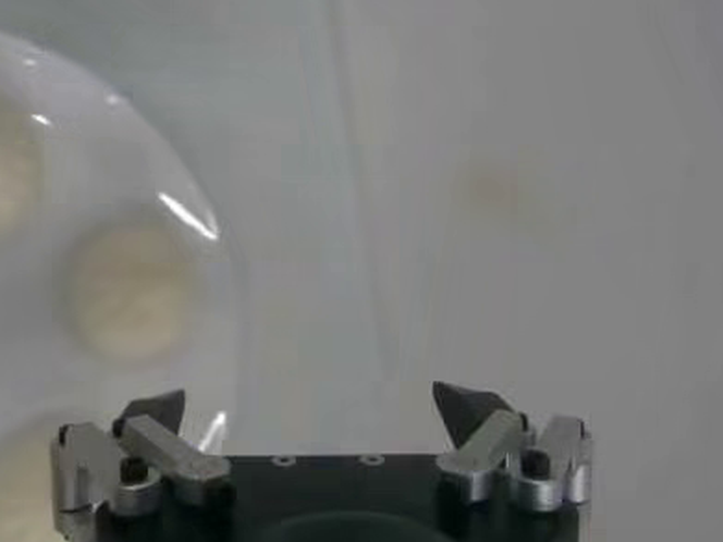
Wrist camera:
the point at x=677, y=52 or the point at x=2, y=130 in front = the point at x=2, y=130
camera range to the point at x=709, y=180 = 42.1 cm
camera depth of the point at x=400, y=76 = 54.5 cm
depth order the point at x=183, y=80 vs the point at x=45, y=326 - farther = the point at x=183, y=80
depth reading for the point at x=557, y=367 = 48.6 cm
